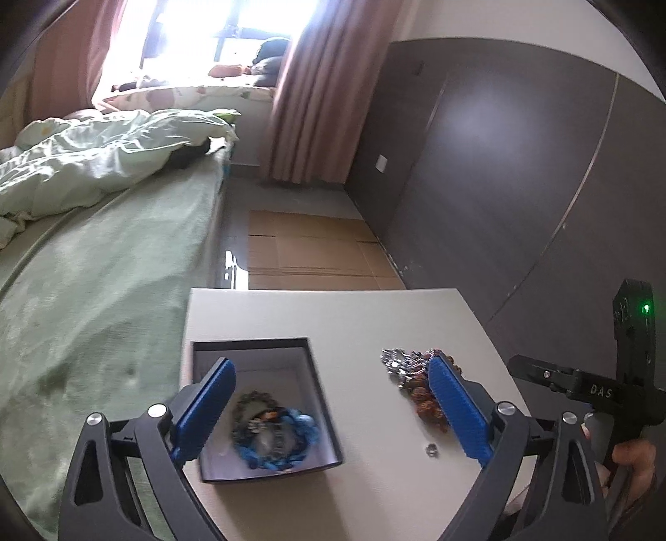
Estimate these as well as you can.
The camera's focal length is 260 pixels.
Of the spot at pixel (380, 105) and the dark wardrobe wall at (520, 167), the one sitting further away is the spot at pixel (380, 105).
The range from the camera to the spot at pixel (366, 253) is 50.2 inches.
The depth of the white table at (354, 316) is 13.4 inches.
